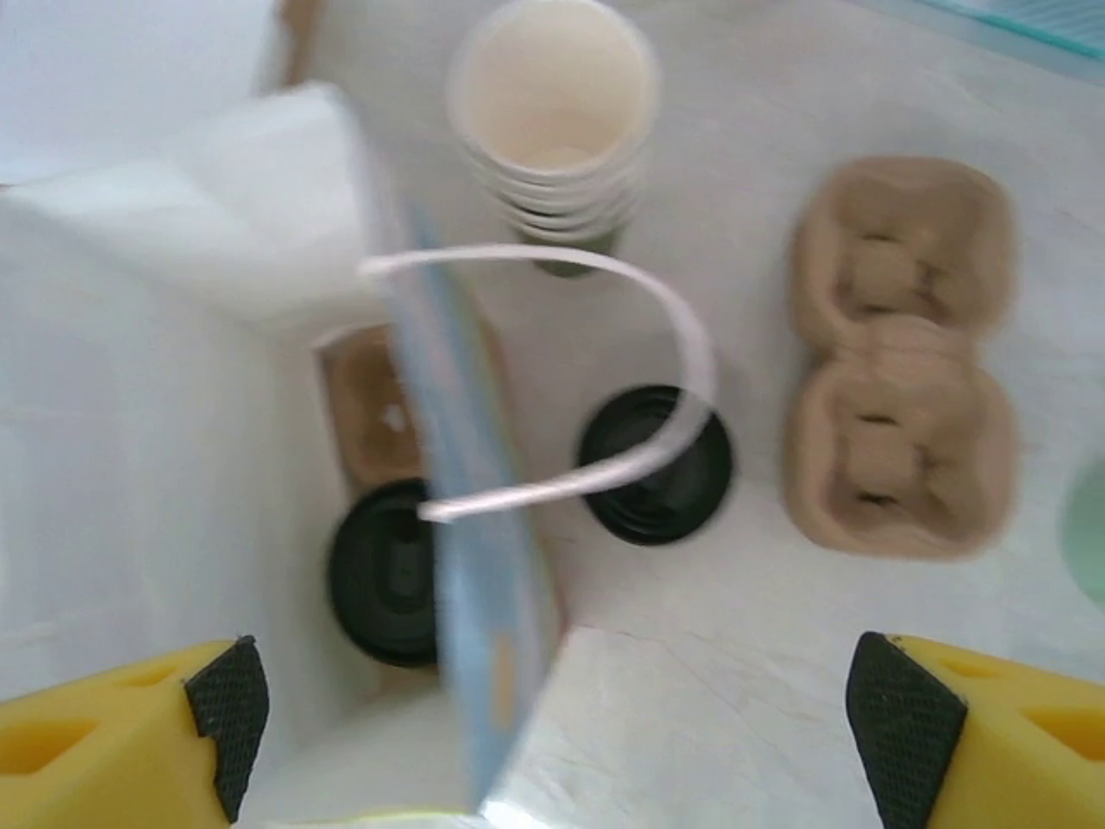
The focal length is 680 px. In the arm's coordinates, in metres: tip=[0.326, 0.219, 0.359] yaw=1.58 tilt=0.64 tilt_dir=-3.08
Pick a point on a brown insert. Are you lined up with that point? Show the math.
Brown insert: at (363, 408)
Going straight down, the gripper lands at: (576, 570)
Gap right in the image ≈ -0.131 m
Gap up in the image ≈ 0.102 m
Image right, in the arm's axes = (cos(yaw), sin(yaw)) = (cos(1.58), sin(1.58)) = (-0.009, 1.000)
Image up, in the arm's axes = (-sin(yaw), cos(yaw)) = (-1.000, -0.009)
Move = gap right × image right + gap up × image up = -0.131 × (-0.009, 1.000) + 0.102 × (-1.000, -0.009) = (-0.101, -0.132) m
New position = tip + move = (0.326, 0.219) + (-0.101, -0.132) = (0.225, 0.087) m
Distance to move = √((-0.101)² + (-0.132)²) = 0.166 m
Lined up (within 0.02 m)? 0.166 ≥ 0.02, so no
